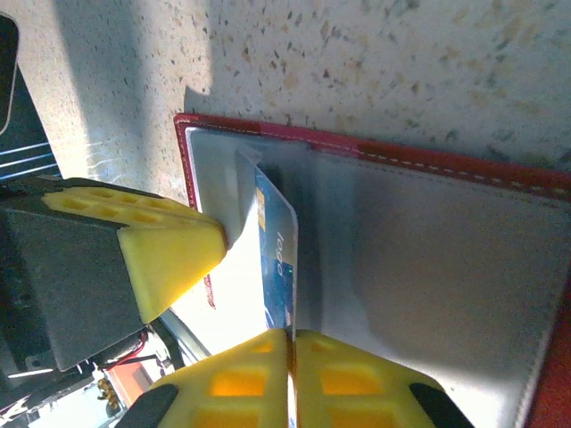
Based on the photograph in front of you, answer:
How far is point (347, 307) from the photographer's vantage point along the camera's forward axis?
0.11m

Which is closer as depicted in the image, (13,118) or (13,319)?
(13,319)

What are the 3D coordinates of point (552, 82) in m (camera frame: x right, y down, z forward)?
(0.042, -0.021, 0.054)

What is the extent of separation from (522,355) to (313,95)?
76mm

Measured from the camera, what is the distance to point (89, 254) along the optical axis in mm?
109

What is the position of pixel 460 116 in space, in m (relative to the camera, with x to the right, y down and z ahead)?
(0.033, -0.019, 0.067)

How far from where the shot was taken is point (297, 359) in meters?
0.07

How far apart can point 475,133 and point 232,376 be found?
0.221 ft

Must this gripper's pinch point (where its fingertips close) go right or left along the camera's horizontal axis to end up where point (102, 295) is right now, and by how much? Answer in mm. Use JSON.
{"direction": "left", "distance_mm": 62}

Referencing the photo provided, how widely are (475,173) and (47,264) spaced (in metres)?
0.12

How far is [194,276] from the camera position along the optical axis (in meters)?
0.13

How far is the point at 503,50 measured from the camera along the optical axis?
5.8cm

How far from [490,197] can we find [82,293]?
0.12 meters

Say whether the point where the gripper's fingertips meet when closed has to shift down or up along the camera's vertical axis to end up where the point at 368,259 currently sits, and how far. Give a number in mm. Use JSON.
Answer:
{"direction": "up", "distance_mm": 23}

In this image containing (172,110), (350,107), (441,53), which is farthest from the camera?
(172,110)

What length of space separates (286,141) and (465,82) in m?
0.05

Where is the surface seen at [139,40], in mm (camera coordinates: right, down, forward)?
(-67, -81, 158)

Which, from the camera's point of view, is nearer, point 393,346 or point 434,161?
point 434,161

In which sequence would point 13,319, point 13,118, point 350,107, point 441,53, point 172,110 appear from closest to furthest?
point 441,53, point 350,107, point 13,319, point 172,110, point 13,118

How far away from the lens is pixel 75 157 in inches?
15.24

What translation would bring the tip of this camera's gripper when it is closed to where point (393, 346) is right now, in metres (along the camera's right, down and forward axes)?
(0.029, 0.002, 0.005)

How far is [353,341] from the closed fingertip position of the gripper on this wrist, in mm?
27

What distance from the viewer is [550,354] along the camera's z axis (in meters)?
0.07

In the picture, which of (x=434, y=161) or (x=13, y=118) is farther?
(x=13, y=118)

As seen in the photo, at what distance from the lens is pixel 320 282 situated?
4.46 inches

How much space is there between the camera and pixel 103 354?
0.36m
